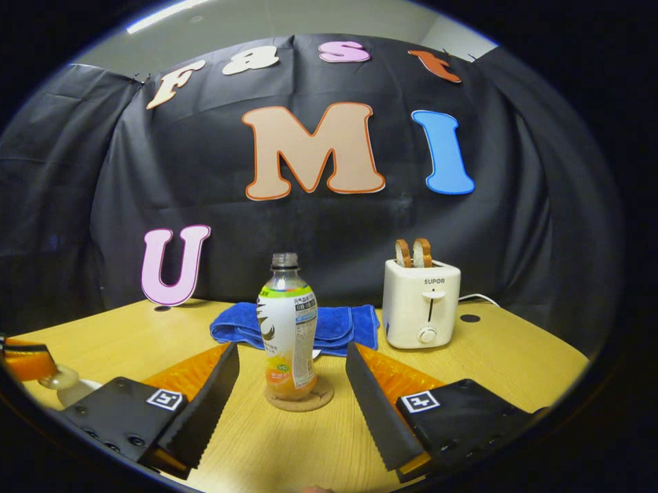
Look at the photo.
From the viewpoint of this photo, the point at column 151, row 239 is 54.9cm away.
The Euclidean distance from the point at column 422, row 363 to the point at column 418, row 234 measures 37.0cm.
The additional distance from the camera to the point at column 446, row 224, beyond the point at column 218, row 318, is 13.2cm.
Looking through the camera, the point at column 482, row 270 is about 54.0cm away.
Comparing the point at column 334, row 384 with the point at column 418, row 234, the object at greater depth is the point at column 418, row 234.
The point at column 422, row 363 has a depth from the camera of 29.6cm.
The vector from the point at column 334, row 384 to the point at column 482, row 270 has a length of 55.3cm.
